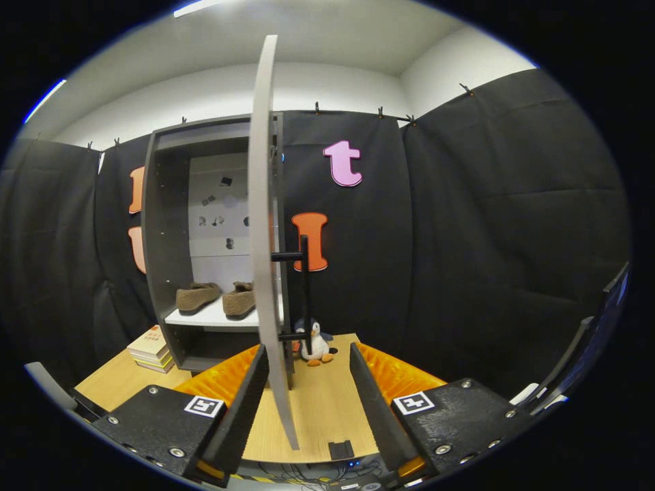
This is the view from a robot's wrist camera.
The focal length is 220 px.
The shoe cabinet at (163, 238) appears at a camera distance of 52 cm.
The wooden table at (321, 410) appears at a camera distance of 47 cm.
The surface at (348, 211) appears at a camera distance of 100 cm.
